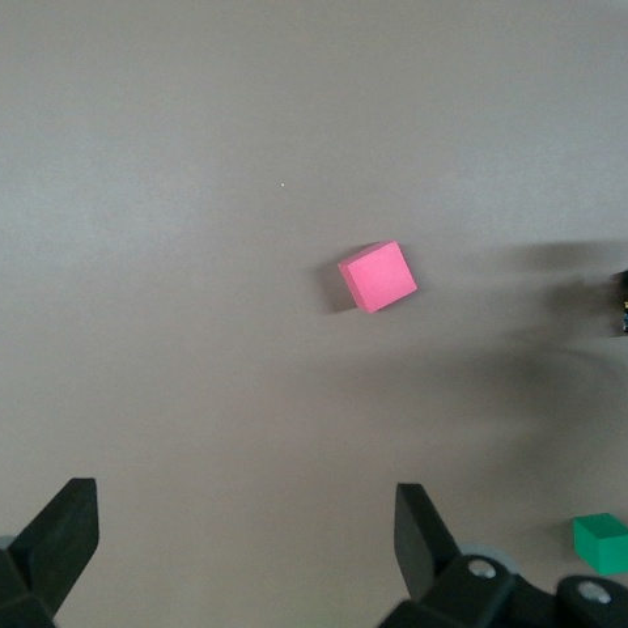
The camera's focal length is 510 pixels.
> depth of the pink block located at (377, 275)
548 mm
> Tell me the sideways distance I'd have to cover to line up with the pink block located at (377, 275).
right 116 mm
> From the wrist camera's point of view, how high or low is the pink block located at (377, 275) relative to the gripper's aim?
up 76 mm
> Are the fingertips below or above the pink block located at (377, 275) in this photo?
below
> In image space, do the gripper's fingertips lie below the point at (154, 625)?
no
